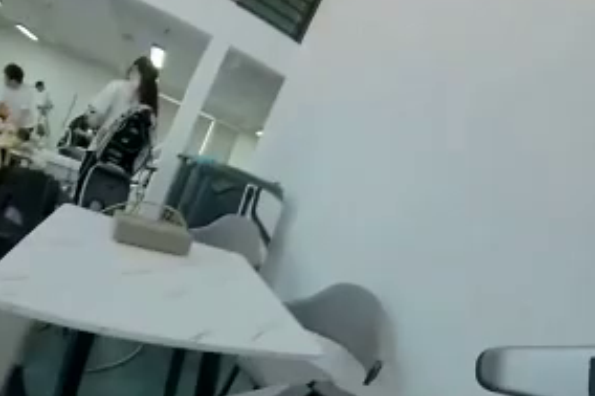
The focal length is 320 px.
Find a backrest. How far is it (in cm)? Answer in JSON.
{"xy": [342, 313], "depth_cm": 137.1}
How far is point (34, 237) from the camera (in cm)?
61.7
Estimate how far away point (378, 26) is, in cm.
229.1
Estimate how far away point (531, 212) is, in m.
1.030
